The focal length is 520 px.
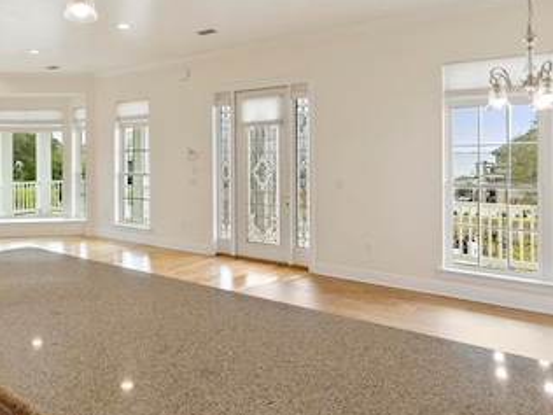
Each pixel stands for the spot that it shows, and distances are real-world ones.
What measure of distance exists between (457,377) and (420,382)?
0.11m

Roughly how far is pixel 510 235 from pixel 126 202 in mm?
5498

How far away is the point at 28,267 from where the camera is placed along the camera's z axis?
2460mm

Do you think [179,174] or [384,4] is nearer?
[384,4]

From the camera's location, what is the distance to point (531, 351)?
411 centimetres

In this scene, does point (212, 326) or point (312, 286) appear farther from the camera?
point (312, 286)

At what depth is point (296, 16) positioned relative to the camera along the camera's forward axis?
16.9 ft

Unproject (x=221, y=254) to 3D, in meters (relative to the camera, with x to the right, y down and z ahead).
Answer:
(-0.79, 0.63, 7.17)

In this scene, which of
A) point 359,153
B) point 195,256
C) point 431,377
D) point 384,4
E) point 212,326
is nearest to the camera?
point 431,377

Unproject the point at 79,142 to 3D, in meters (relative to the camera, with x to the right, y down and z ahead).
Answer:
(-3.48, -1.13, 8.61)

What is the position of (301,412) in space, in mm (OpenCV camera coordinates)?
(43, 426, 1178)

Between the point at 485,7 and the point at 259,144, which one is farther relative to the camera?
the point at 259,144

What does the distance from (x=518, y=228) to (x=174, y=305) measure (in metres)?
4.15

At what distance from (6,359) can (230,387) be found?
623 millimetres

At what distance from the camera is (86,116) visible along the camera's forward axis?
8.30 metres

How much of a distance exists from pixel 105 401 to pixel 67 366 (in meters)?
0.23

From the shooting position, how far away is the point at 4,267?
2.44 meters

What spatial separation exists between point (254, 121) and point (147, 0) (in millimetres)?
2659

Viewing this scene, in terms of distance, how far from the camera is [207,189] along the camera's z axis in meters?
7.13

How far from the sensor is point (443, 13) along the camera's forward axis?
5102mm

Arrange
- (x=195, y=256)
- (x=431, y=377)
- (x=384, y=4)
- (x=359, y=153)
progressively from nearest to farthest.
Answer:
(x=431, y=377) < (x=384, y=4) < (x=359, y=153) < (x=195, y=256)

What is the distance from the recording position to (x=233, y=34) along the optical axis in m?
5.80

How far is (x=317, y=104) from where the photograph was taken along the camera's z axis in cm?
604
